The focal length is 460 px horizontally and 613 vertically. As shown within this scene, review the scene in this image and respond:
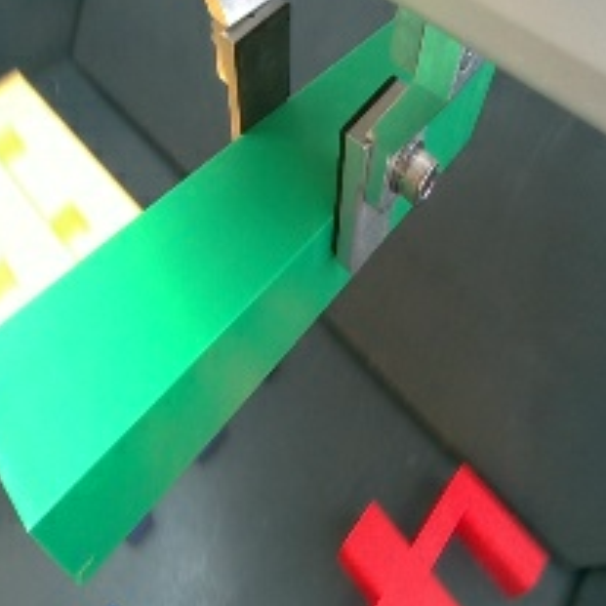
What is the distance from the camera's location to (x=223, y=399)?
0.137 meters

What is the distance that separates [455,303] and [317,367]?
118 millimetres

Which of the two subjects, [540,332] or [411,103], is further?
[540,332]

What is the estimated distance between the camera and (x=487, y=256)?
1.122ft

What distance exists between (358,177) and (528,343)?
0.852 ft

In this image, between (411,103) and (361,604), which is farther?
(361,604)

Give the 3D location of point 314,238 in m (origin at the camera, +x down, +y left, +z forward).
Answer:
(-0.015, -0.003, 0.137)

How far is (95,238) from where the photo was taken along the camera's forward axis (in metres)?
0.362

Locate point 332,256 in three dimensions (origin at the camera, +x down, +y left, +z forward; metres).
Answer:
(-0.012, -0.010, 0.153)

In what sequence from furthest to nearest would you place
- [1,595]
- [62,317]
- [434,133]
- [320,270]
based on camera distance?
1. [1,595]
2. [434,133]
3. [320,270]
4. [62,317]

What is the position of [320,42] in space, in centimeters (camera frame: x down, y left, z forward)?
(-16.9, -1.5, 38.9)

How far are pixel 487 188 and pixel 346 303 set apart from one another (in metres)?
0.129

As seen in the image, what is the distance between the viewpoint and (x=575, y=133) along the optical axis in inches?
12.20

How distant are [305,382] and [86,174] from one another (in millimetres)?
235

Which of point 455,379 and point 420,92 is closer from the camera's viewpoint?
point 420,92

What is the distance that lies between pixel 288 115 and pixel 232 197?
3.8 cm

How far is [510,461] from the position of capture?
346 mm

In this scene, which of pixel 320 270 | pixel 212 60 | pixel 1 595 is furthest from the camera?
pixel 212 60

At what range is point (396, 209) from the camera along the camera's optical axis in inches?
6.63

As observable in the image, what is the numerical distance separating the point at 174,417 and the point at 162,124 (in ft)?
1.344

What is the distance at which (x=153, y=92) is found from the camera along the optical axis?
0.477 metres

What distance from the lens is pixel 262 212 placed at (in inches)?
5.50

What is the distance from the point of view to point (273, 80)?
0.165 m
